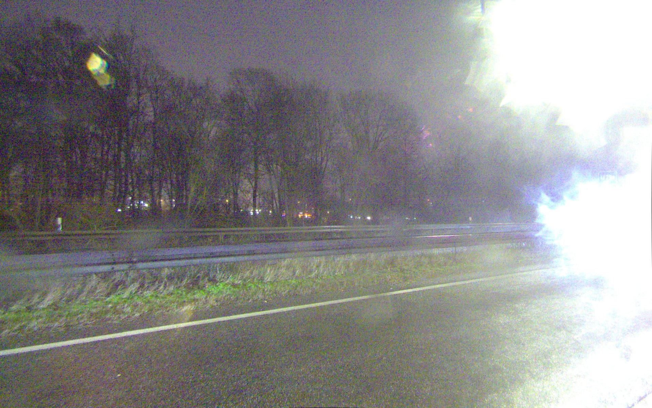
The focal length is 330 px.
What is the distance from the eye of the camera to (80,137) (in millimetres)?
24866

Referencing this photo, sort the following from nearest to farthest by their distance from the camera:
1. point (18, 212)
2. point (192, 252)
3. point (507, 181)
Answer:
point (192, 252) → point (18, 212) → point (507, 181)

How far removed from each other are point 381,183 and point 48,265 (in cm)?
2259

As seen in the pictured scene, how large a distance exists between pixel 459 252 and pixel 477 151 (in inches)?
1950

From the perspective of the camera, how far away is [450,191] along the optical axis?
57767 millimetres

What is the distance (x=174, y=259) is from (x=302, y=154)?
761 inches

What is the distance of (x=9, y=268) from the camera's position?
4.43m

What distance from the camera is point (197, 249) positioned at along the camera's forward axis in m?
5.57

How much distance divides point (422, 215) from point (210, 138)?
50707 millimetres

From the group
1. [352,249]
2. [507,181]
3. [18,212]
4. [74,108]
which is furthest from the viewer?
[507,181]

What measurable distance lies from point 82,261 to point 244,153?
72.8ft

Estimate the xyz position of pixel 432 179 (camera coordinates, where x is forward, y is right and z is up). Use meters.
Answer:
(59.65, 18.57, 4.69)

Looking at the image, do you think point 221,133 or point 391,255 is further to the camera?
point 221,133

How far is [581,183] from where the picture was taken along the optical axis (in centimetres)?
1469

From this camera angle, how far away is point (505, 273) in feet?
24.5

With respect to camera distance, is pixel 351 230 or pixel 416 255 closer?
pixel 416 255

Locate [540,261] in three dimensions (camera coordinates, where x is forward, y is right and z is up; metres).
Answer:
(9.10, 5.77, -1.44)

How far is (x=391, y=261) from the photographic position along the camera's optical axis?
26.0ft

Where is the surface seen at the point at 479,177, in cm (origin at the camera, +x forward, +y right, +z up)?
(5397, 2434, 439)

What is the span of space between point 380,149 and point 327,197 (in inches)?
598

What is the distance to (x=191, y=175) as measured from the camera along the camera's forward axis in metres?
21.5

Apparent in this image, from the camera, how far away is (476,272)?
757 cm

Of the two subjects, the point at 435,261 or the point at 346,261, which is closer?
the point at 346,261
